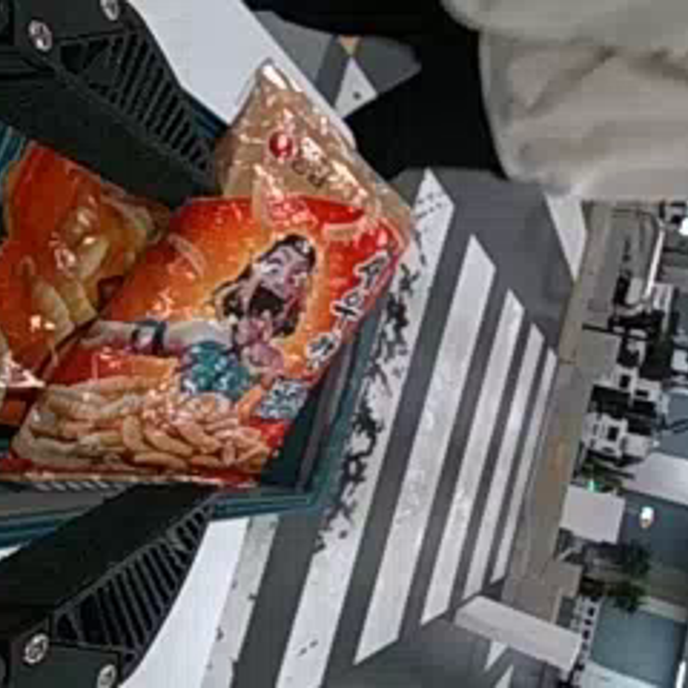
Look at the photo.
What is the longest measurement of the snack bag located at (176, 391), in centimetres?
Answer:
around 21.5cm
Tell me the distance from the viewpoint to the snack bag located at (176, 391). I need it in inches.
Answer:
It's roughly 12.6in from the lens.
